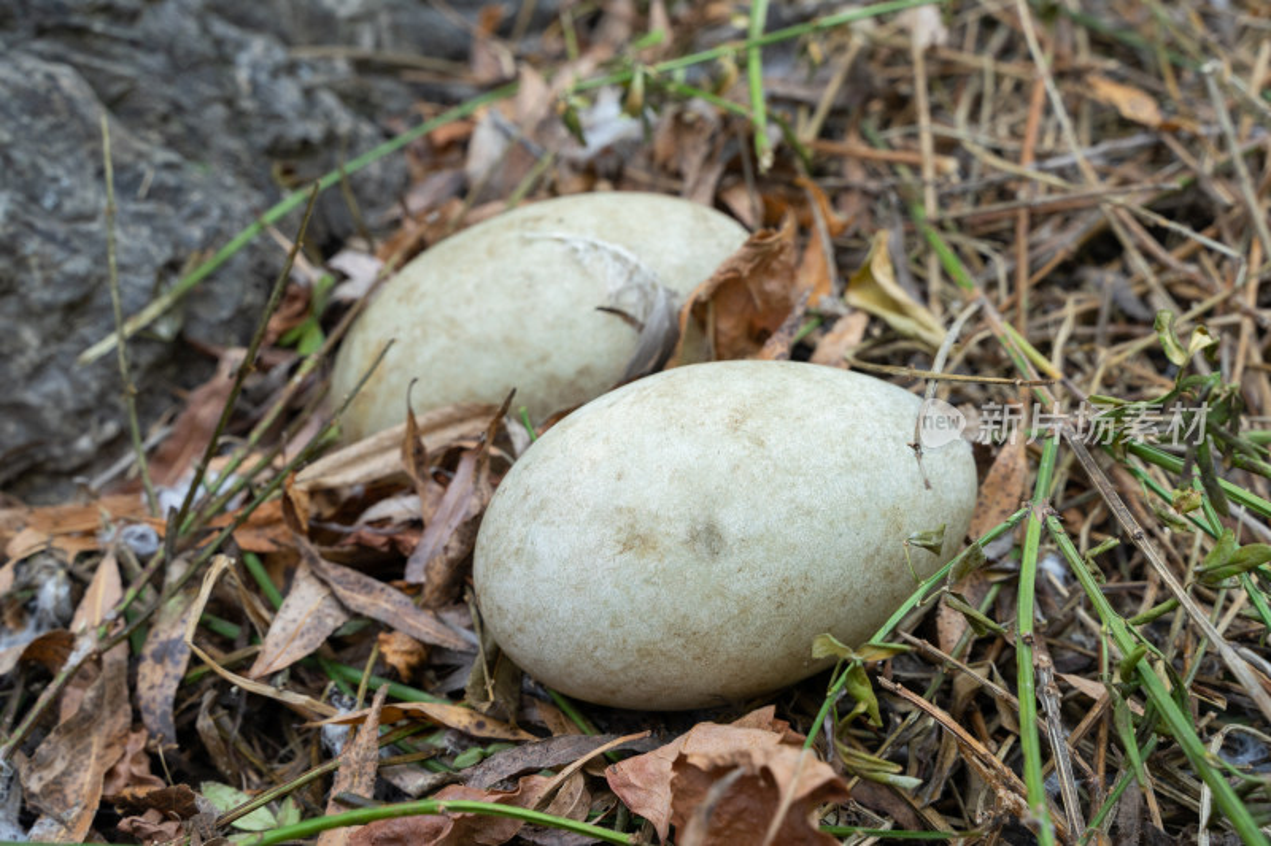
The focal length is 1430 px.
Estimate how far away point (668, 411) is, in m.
0.284
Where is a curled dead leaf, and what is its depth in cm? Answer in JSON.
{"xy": [741, 300], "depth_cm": 34.3}
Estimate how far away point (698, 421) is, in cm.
28.1
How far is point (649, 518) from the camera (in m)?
0.273
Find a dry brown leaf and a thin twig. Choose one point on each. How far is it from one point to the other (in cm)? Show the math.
Dry brown leaf: at (745, 799), depth ≈ 24.2 cm
Thin twig: at (118, 324), depth ≈ 33.1 cm
Gap across the image ≈ 16.3 cm
Depth gap = 33.1 - 24.2 = 8.9 cm
Total distance = √(gap across the image² + depth gap²) = √(16.3² + 8.9²) = 18.6 cm
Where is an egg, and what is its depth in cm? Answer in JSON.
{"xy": [712, 532], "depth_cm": 27.1}
